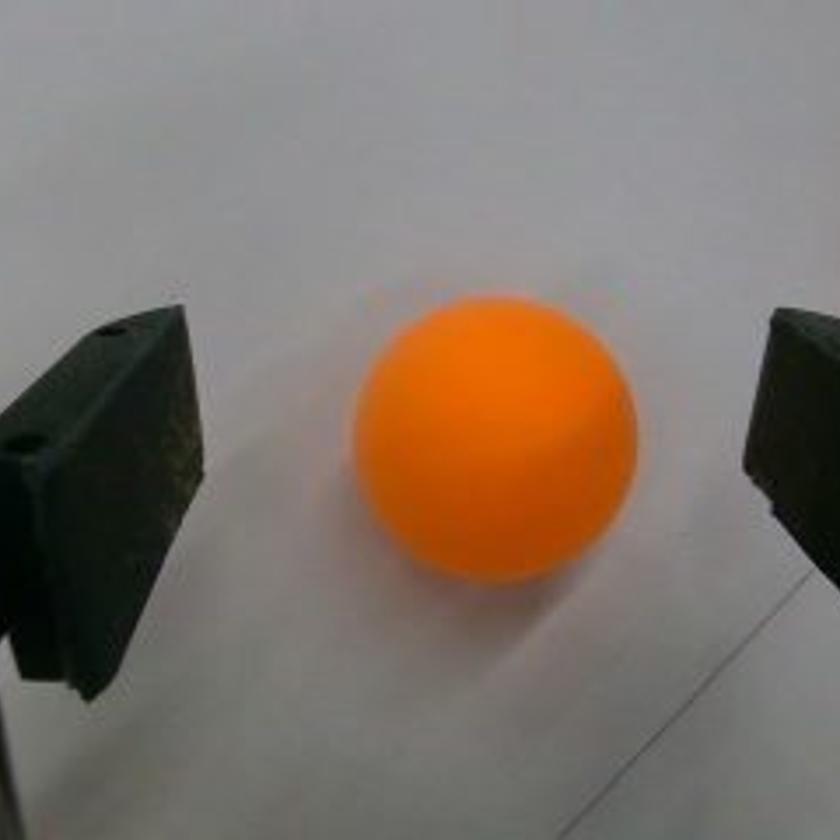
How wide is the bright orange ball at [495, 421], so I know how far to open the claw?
roughly 3.7 centimeters
